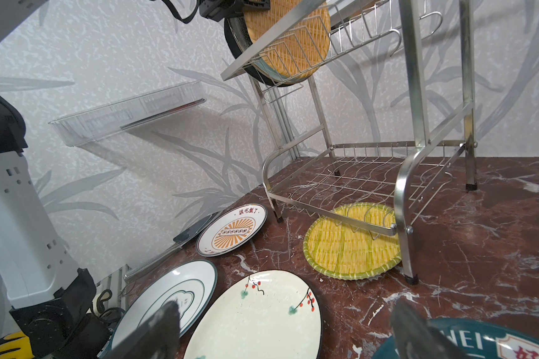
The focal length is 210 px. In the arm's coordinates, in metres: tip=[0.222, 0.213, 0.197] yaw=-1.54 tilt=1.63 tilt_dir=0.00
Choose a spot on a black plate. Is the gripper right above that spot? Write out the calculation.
Black plate: pixel (233, 43)
Going straight down, the gripper lands: below the picture
Gap right in the picture ≈ -0.020 m
Gap up in the picture ≈ 0.365 m
Picture right, in the arm's axes = (cos(yaw), sin(yaw)) = (cos(-1.54), sin(-1.54)) = (0.031, -1.000)
Picture up, in the arm's axes = (-sin(yaw), cos(yaw)) = (1.000, 0.031)
Move = gap right · picture right + gap up · picture up = -0.020 · (0.031, -1.000) + 0.365 · (1.000, 0.031) = (0.364, 0.031) m
New position = tip + move = (0.222, 0.213) + (0.364, 0.031) = (0.586, 0.244) m
Length of the move = √(0.364² + 0.031²) = 0.365 m
Lined up (within 0.02 m)? 0.365 ≥ 0.02, so no
